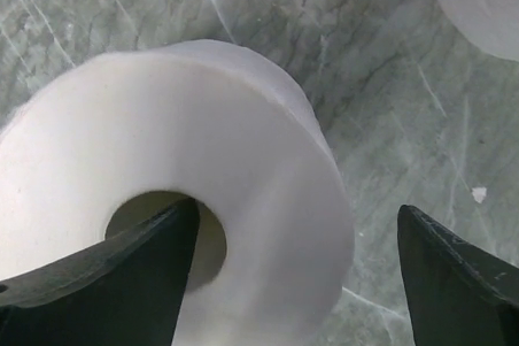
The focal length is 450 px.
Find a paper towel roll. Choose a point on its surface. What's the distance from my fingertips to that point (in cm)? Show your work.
Where the fingertips would meet: pixel (295, 214), depth: about 14.9 cm
Paper towel roll: pixel (201, 120), depth: about 12.3 cm
Ahead = object depth - fingertip depth = 12.3 - 14.9 = -2.6 cm
Right of the fingertips: about -2.5 cm
Down from the fingertips: about -2.9 cm
Total distance = sqrt(ahead^2 + right^2 + down^2) = sqrt((-2.6)^2 + (-2.5)^2 + (-2.9)^2) = 4.6 cm
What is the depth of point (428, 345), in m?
0.108
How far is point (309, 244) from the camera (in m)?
0.136
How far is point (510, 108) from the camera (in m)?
0.238
